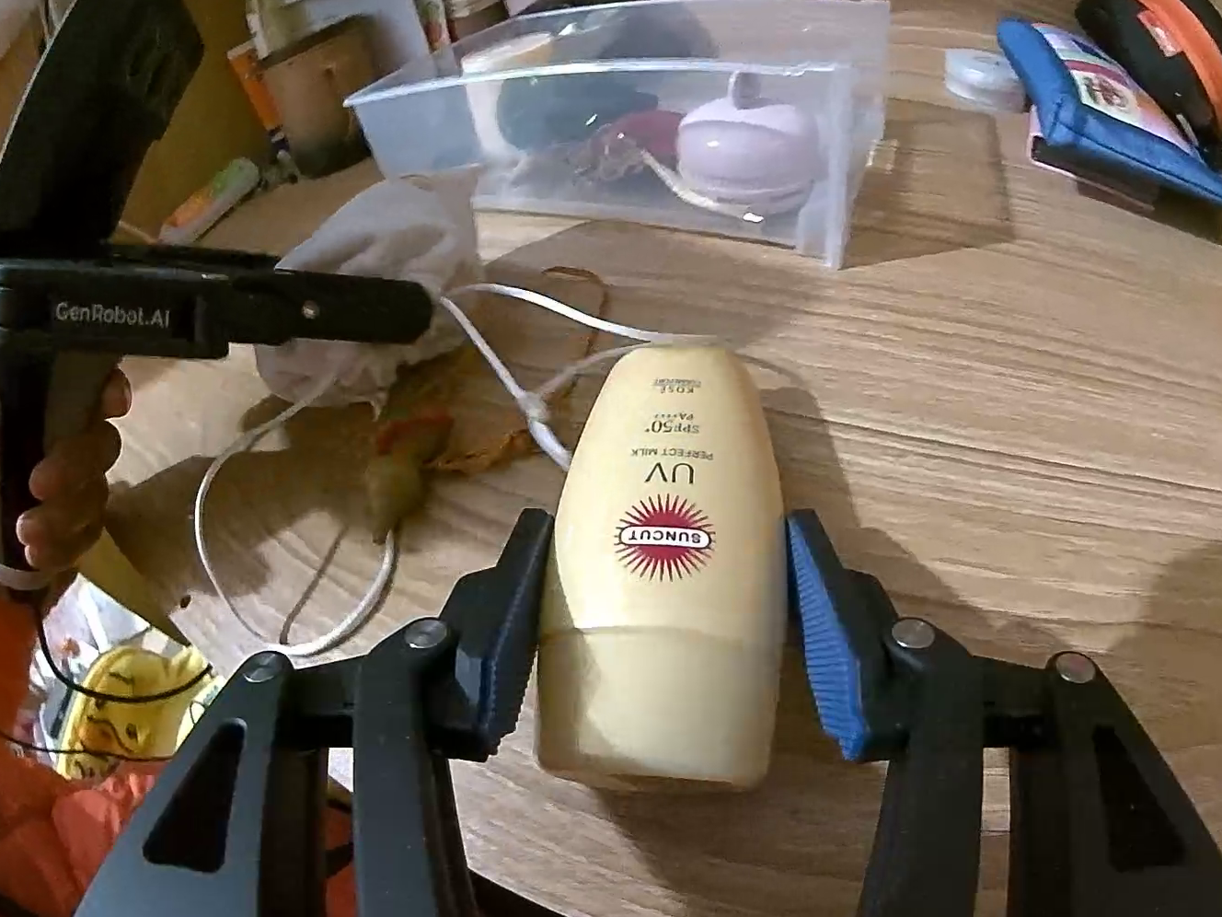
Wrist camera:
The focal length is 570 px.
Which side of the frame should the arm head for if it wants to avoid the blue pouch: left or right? left
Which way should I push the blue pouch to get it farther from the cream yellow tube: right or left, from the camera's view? right
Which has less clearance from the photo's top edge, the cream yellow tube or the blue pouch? the blue pouch
